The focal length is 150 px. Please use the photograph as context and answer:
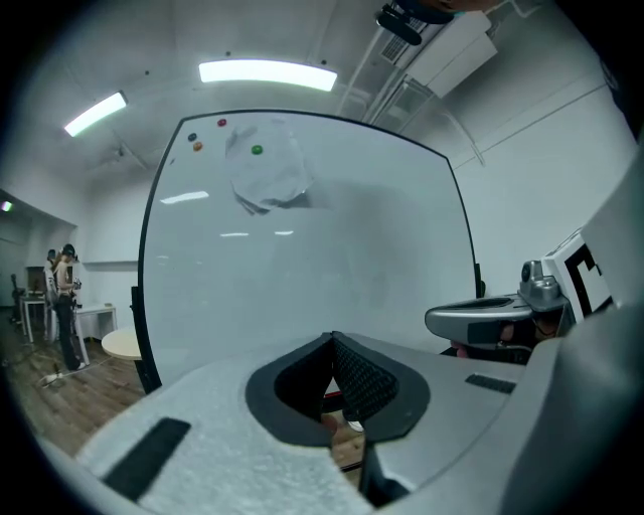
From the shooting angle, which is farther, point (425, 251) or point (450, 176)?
point (450, 176)

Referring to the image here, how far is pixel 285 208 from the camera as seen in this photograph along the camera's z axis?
35.7 cm

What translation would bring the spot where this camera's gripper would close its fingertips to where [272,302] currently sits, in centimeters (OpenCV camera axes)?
(-12.8, 4.4, 21.4)

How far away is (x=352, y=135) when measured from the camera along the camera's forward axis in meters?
0.45

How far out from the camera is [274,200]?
34.2cm

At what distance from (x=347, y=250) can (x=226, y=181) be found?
363mm

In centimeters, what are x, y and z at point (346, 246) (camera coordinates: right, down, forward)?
(5.3, -3.1, 38.4)

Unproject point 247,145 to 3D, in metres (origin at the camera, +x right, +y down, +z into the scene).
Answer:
(-0.224, -0.325, 0.344)

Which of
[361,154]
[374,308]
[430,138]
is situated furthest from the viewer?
[430,138]

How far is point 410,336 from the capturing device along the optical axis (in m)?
0.40

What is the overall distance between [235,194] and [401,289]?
0.52m

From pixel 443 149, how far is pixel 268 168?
78.84 inches

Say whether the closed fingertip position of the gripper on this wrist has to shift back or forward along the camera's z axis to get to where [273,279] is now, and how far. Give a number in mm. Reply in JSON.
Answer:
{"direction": "forward", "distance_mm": 221}

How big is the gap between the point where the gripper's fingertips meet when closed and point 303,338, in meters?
0.27

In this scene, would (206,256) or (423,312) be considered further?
(423,312)

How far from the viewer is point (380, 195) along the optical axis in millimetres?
434

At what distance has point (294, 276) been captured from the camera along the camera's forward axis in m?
0.34

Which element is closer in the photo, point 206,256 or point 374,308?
point 206,256

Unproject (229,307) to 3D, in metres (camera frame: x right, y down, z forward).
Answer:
(-0.215, 0.108, 0.300)

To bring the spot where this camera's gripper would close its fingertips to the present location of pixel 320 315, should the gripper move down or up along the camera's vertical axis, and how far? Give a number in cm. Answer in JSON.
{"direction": "down", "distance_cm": 8.0}

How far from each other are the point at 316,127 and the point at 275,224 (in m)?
0.38

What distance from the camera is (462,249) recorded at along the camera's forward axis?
517 mm

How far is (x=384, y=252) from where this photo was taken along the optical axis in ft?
1.35

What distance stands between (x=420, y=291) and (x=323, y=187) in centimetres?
42.4

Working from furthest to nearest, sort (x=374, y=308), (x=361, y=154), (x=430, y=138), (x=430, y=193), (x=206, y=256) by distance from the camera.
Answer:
1. (x=430, y=138)
2. (x=430, y=193)
3. (x=361, y=154)
4. (x=374, y=308)
5. (x=206, y=256)

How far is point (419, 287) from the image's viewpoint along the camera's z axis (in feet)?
1.40

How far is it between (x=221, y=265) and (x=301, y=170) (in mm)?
291
